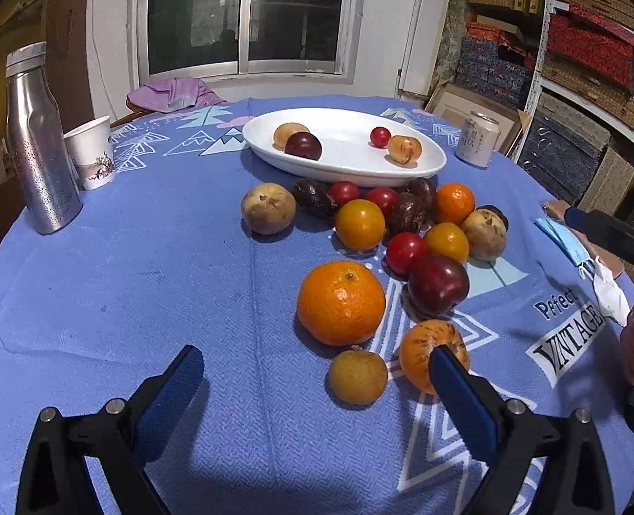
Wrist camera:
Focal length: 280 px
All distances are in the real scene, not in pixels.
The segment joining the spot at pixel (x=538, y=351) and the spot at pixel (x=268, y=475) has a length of 18.2 cm.
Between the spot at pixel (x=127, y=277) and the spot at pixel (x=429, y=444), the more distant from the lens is the spot at pixel (x=127, y=277).
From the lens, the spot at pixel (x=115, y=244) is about 19.6 cm away.
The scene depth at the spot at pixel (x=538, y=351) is 13.7 cm.
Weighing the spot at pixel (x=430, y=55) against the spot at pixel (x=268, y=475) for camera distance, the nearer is the spot at pixel (x=268, y=475).
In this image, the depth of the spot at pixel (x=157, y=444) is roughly 5.9 cm.
